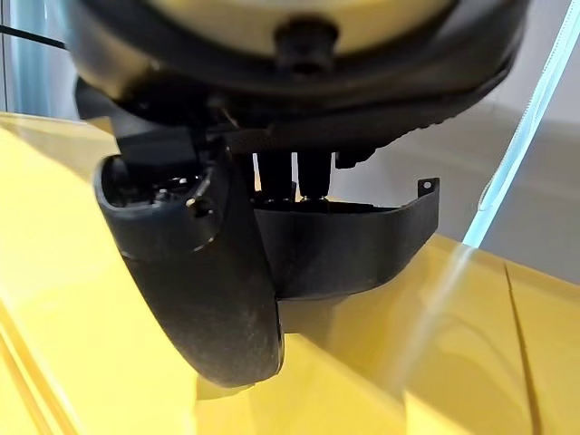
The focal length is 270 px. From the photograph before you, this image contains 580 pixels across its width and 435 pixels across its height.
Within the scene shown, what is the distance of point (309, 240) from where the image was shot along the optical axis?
0.091m

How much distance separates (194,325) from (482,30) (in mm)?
84

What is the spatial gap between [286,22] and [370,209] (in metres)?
0.101

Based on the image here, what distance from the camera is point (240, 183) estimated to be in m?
0.062

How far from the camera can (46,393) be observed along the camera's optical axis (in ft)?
0.452

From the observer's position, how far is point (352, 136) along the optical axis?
7.0cm

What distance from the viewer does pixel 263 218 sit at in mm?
96

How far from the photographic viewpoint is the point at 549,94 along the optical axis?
571 millimetres

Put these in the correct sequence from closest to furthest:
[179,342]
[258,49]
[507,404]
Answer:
[258,49] → [179,342] → [507,404]

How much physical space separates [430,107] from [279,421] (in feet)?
0.457

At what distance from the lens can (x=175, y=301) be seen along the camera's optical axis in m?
0.061

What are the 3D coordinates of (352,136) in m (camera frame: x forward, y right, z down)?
(0.070, 0.016, -0.023)

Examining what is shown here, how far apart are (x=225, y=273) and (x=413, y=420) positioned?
13.8 centimetres

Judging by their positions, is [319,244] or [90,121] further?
[319,244]

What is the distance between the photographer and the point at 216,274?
6.0 cm

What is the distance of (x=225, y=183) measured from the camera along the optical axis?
0.058m

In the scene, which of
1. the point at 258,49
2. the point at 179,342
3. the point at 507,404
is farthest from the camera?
the point at 507,404

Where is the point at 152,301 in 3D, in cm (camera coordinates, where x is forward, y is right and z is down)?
(6.1, -3.1, 1.6)

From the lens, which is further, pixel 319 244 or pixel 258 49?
pixel 319 244

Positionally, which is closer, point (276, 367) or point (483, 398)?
point (276, 367)

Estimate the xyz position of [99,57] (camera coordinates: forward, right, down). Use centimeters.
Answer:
(5.0, -3.5, -3.1)

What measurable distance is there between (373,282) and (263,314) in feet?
0.176
